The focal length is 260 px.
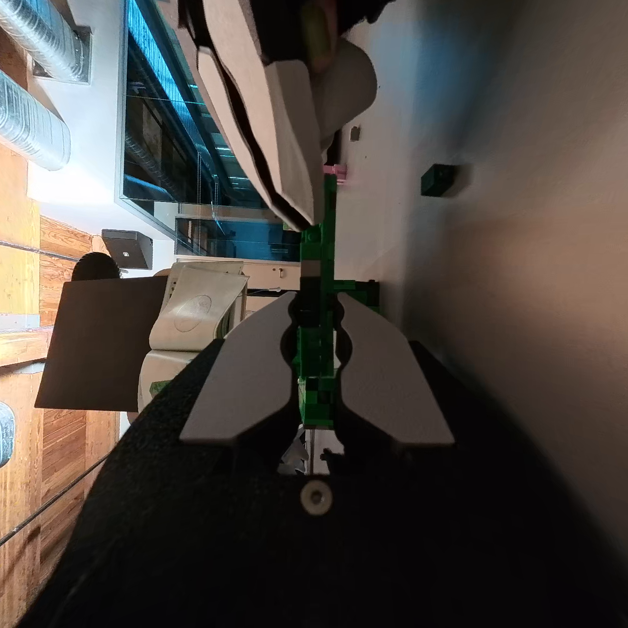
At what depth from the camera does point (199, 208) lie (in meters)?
3.845

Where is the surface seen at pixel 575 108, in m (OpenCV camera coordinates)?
(0.059, -0.046, 0.059)

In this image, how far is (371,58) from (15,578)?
4443 millimetres

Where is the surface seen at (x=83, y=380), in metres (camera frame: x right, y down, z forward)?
(-0.487, 0.141, 0.556)

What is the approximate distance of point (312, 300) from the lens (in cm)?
12.5

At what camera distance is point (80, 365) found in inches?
22.25

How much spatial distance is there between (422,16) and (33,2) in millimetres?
3555

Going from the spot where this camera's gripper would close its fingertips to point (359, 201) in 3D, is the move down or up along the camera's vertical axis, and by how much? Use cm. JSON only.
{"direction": "up", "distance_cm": 9.3}

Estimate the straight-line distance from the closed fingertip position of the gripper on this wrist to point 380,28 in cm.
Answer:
21.7

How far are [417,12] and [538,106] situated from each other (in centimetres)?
12.5

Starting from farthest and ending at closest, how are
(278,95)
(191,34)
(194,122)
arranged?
(194,122), (191,34), (278,95)

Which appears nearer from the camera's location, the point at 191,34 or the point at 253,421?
the point at 253,421

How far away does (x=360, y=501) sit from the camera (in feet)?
0.161

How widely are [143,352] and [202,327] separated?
170 millimetres

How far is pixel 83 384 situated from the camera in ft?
1.818

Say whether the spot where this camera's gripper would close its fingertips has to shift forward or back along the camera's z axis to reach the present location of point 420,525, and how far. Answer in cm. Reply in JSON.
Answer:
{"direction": "back", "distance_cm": 9.8}

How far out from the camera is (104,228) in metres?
3.316

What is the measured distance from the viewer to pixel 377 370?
3.24 inches

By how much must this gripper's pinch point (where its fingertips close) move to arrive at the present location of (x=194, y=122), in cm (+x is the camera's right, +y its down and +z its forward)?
(-219.4, -349.5, 467.6)

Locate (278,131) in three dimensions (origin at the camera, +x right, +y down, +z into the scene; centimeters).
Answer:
(-1.3, -6.7, 9.7)

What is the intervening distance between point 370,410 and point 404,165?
0.139 metres

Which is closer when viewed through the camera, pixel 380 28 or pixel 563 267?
pixel 563 267

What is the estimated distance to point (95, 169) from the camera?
8.051ft

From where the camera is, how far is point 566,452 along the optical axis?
0.059 metres

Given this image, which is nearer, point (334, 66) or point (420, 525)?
point (420, 525)

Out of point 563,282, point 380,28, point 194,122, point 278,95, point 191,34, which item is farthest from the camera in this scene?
point 194,122

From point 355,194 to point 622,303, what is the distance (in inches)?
9.39
